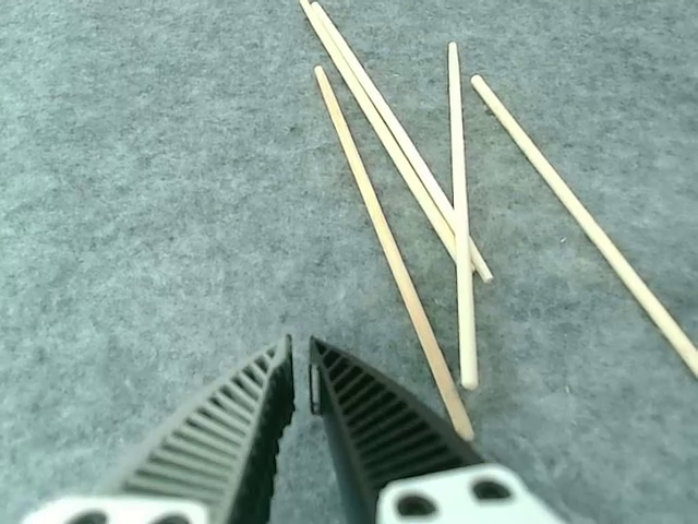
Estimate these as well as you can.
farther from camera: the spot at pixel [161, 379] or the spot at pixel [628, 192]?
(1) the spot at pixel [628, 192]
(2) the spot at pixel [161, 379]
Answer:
1
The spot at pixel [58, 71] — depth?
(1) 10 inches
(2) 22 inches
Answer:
1
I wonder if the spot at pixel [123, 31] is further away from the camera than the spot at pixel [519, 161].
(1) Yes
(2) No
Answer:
1
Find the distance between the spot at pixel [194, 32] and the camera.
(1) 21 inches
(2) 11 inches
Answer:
2
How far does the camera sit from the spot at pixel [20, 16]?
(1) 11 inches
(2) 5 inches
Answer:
1
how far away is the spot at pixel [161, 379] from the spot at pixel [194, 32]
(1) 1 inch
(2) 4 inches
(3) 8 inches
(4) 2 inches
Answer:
3
